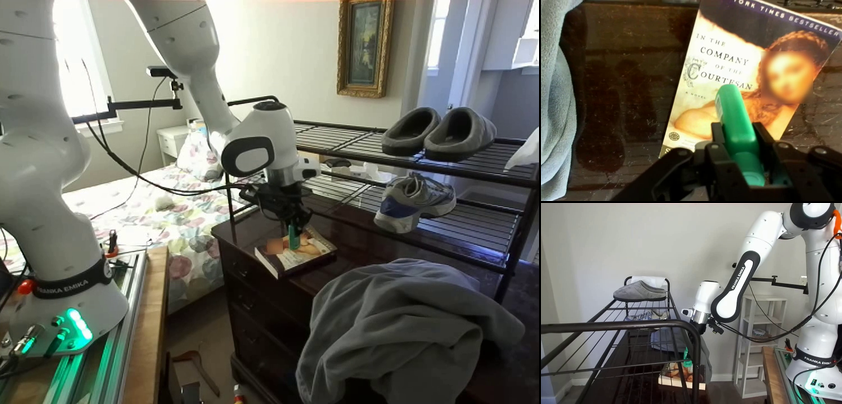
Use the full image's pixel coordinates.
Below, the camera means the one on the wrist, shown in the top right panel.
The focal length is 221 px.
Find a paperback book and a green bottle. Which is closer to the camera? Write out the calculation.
Paperback book: pixel (726, 60), depth ≈ 20.9 cm
Green bottle: pixel (734, 108), depth ≈ 16.4 cm
Depths: 16.4 < 20.9
Answer: green bottle
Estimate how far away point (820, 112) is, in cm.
27.3
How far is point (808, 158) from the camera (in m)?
0.122
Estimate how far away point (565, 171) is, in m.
0.303
